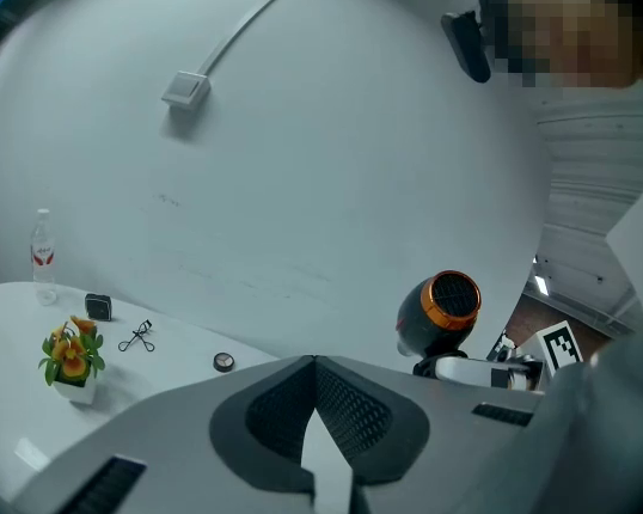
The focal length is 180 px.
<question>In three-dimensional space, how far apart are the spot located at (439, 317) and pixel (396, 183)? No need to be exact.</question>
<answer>The distance from the spot located at (439, 317) to pixel (396, 183) is 17 inches.</answer>
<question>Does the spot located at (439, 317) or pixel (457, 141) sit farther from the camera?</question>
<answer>Out of the spot located at (439, 317) and pixel (457, 141), the one further from the camera is pixel (457, 141).</answer>
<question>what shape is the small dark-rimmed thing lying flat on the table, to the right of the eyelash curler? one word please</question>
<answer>round</answer>
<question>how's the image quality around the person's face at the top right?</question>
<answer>pixelated, blocked out</answer>
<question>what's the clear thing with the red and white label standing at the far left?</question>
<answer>it's a plastic water bottle.</answer>
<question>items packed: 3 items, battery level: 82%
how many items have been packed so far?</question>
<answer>3 items have been packed so far.</answer>
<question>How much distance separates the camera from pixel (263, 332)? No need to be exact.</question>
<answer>The estimated depth of pixel (263, 332) from the camera is 19 inches.</answer>
